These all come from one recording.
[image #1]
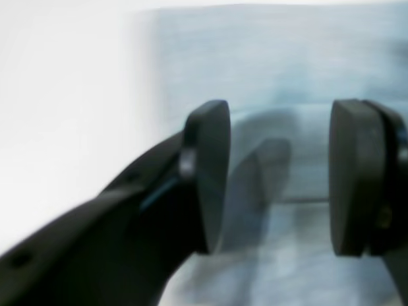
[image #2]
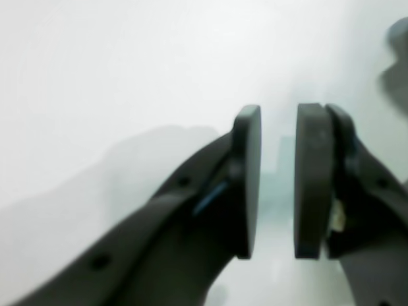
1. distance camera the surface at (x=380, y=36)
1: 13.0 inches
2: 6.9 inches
2: 6.9 inches
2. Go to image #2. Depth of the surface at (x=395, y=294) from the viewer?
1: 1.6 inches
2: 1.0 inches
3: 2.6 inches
3: 2.6 inches
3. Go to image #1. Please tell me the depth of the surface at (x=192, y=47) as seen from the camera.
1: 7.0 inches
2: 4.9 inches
1: 7.0 inches
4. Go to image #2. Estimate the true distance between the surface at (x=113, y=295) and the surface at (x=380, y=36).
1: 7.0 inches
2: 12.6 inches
1: 7.0 inches
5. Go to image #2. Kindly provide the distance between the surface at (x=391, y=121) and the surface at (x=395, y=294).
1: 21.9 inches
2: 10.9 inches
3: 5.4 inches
3: 5.4 inches
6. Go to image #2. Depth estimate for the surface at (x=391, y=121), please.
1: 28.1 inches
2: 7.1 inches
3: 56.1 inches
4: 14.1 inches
2: 7.1 inches
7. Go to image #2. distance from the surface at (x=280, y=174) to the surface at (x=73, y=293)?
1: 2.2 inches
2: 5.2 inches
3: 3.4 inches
2: 5.2 inches
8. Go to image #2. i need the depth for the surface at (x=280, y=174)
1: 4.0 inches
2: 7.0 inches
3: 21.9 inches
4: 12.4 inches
2: 7.0 inches
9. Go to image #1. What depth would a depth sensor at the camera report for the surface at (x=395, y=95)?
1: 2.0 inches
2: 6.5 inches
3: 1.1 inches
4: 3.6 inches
2: 6.5 inches
